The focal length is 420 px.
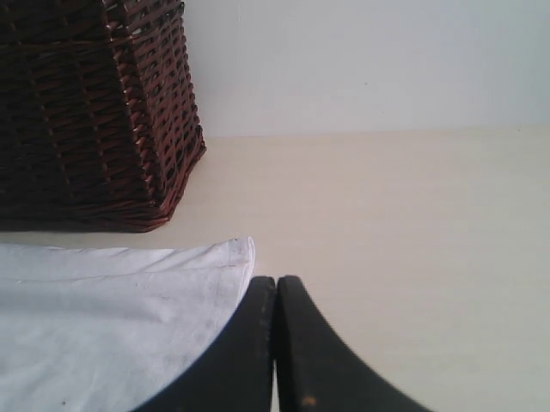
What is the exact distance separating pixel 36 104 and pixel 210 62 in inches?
10.48

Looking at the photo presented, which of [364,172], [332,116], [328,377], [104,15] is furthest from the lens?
[332,116]

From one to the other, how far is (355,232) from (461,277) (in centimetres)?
10.8

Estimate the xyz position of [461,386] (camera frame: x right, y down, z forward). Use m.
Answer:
(0.126, 0.133, 0.288)

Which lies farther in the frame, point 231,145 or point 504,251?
point 231,145

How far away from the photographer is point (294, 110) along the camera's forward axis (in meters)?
0.64

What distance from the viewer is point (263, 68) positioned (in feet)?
1.98

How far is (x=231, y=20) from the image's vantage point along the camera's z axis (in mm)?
571

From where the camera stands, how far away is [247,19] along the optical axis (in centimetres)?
57.0

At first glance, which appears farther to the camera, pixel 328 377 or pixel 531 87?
pixel 531 87

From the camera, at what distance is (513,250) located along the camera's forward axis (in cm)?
40.6

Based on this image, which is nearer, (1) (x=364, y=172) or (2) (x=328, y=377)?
(2) (x=328, y=377)

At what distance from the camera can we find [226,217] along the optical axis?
0.47 m

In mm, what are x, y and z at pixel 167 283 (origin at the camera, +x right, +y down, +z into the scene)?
(-95, 84, 379)

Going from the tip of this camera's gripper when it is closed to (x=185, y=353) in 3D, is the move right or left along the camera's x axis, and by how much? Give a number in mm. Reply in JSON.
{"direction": "left", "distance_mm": 65}

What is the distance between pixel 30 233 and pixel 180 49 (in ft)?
0.88

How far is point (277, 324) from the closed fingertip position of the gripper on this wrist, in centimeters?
2.1

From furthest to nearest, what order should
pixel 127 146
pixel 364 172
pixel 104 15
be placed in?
pixel 364 172
pixel 127 146
pixel 104 15

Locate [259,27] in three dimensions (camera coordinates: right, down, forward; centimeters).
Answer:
(-2.0, -21.9, 57.4)

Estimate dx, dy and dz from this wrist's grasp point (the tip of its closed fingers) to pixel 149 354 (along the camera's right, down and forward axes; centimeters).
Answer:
(-9.2, 9.1, 19.8)

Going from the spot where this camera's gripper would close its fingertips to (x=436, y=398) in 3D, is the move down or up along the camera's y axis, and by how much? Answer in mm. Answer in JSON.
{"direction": "down", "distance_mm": 106}

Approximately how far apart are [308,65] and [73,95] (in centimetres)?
32.5

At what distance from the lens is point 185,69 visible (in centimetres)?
52.6

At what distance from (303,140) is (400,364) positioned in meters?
0.40

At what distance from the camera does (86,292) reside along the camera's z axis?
372 millimetres

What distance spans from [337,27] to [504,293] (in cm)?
38.5

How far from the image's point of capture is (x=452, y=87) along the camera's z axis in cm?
60.7
